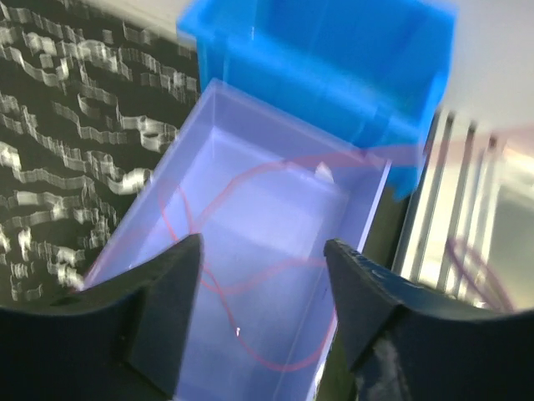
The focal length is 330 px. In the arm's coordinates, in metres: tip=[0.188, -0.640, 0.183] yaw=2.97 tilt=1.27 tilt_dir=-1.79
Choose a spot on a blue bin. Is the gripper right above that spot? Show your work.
Blue bin: pixel (299, 188)
Spot straight below the gripper: (236, 291)
Gap right in the image: about 0.058 m
Gap up in the image: about 0.103 m
Image right, in the arm's axes = (cos(yaw), sin(yaw)) = (cos(2.97), sin(2.97)) = (-0.985, 0.171)
Image up, in the arm's axes = (-sin(yaw), cos(yaw)) = (-0.171, -0.985)
Move = gap right * image right + gap up * image up = 0.058 * (-0.985, 0.171) + 0.103 * (-0.171, -0.985) = (-0.075, -0.092) m
Goal = tip + move = (0.188, -0.640) + (-0.075, -0.092) = (0.113, -0.732) m
Length of the move = sqrt((-0.075)^2 + (-0.092)^2) = 0.119 m
Lined up (within 0.02 m)? 0.119 >= 0.02, so no
